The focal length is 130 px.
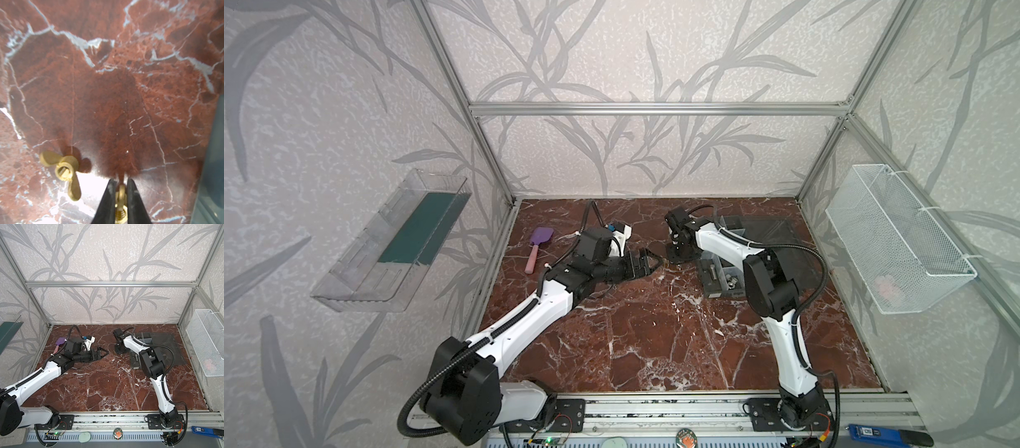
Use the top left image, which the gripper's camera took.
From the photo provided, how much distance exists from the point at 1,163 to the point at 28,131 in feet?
0.124

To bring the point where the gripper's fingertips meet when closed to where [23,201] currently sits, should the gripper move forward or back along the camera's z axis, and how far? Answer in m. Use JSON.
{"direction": "forward", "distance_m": 0.023}

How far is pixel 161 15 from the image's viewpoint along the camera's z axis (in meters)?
0.084

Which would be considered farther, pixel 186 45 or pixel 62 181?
pixel 62 181

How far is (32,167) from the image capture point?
11.0 cm

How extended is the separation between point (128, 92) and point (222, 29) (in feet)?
0.243

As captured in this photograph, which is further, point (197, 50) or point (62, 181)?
point (62, 181)

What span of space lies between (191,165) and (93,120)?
0.084 metres

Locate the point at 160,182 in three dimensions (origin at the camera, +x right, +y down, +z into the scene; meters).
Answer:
(0.040, 0.054, 0.101)

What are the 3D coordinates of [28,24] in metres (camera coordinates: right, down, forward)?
(-0.058, -0.058, 0.094)

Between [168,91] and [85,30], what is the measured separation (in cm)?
7.1

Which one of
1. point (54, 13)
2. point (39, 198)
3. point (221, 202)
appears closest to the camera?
point (221, 202)

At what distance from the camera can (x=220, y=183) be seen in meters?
0.073

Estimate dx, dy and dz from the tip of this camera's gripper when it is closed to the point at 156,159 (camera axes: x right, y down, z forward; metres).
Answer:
(0.030, -0.016, 0.005)

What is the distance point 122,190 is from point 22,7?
14.5 cm

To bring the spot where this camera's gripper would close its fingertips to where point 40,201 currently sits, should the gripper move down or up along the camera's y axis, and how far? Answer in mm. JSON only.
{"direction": "down", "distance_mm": 22}

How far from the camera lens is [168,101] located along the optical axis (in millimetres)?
91

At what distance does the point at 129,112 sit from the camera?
0.313ft

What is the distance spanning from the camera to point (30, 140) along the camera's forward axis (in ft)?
0.350

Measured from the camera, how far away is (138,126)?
0.096 metres

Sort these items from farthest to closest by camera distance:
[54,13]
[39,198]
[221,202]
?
[39,198]
[54,13]
[221,202]

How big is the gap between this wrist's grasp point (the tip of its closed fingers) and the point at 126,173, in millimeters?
12

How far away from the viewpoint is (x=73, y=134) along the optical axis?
102 millimetres

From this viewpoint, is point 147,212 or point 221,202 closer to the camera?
point 221,202

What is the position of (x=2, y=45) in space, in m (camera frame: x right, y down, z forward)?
(-0.079, -0.045, 0.098)

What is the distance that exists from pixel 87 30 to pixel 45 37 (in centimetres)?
3.1

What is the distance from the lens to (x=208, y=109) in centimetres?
8.9
